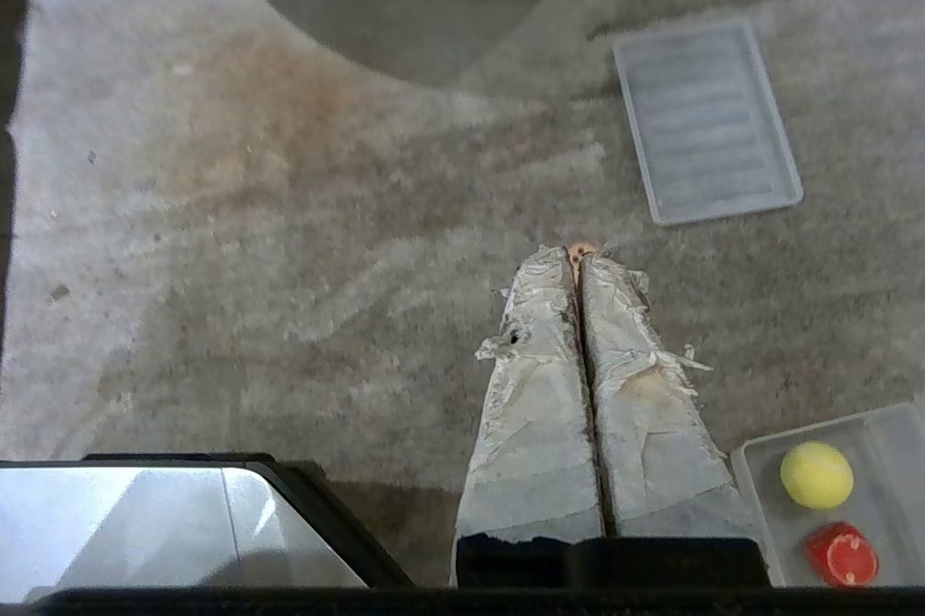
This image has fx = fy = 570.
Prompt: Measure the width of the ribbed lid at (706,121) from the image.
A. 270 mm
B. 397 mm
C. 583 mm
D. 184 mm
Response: D

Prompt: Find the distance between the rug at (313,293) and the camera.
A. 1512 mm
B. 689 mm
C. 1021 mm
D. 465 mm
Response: B

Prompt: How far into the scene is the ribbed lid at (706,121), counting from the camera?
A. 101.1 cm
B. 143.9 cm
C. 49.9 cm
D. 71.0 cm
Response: D

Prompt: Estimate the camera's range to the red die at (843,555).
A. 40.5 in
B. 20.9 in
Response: B

